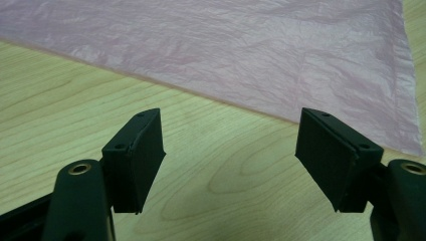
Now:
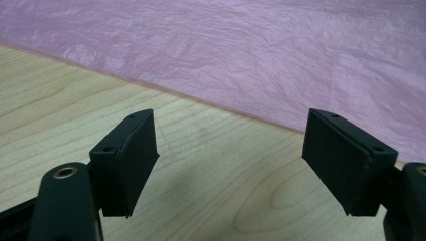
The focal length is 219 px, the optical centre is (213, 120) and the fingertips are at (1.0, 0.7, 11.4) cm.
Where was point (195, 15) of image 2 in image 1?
[185, 22]
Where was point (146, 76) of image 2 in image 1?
[141, 70]
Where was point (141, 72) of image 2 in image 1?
[136, 67]
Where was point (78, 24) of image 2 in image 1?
[85, 29]
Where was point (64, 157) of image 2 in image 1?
[69, 134]
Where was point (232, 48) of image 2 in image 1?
[215, 48]
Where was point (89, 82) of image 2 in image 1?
[93, 76]
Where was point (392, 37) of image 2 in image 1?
[351, 40]
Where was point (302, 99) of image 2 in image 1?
[273, 90]
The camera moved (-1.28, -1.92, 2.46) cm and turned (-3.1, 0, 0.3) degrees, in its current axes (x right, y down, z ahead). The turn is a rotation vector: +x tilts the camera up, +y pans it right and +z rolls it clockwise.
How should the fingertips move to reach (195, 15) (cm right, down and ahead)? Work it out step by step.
Match in image 1: (185, 22)
Lens distortion: small
Corrected for the turn = (185, 22) rotated by (3.1, 0, -0.3) degrees = (184, 8)
Parallax in x = 184 − 195 = -11 px
Pixels from centre = 184 − 213 = -29 px
Depth = (focal length × move right − pixels from centre × move ahead) ÷ parallax = (219 × (-1.28) − (-29) × 2.46) ÷ (-11) = (-280.32 − (-71.34)) ÷ (-11) = -208.98 ÷ (-11) = 19.0 cm
Right of the camera = (x − centre x) × depth ÷ focal length = (195 − 213) × 19.0 ÷ 219 = -1.6 cm
Down from the camera = (y − centre y) × depth ÷ focal length = (15 − 120) × 19.0 ÷ 219 = -9.1 cm
Offset = (right, down, depth) − fingertips = (-1.6, -9.1, 19.0) − (1.0, 0.7, 11.4) = (-2.6, -9.8, 7.6) cm
Between the fingers? no
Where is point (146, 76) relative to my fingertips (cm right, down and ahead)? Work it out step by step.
Match in image 1: (141, 70)
Lens distortion: small
Corrected for the turn = (141, 70) rotated by (3.1, 0, -0.3) degrees = (140, 58)
Parallax in y = 58 − 76 = -18 px
Pixels from centre = 58 − 120 = -62 px
Depth = (focal length × move down − pixels from centre × move ahead) ÷ parallax = (219 × (-1.92) − (-62) × 2.46) ÷ (-18) = (-420.48 − (-152.52)) ÷ (-18) = -267.96 ÷ (-18) = 14.9 cm
Right of the camera = (x − centre x) × depth ÷ focal length = (146 − 213) × 14.9 ÷ 219 = -4.6 cm
Down from the camera = (y − centre y) × depth ÷ focal length = (76 − 120) × 14.9 ÷ 219 = -3.0 cm
Offset = (right, down, depth) − fingertips = (-4.6, -3.0, 14.9) − (1.0, 0.7, 11.4) = (-5.6, -3.7, 3.5) cm
Between the fingers? no
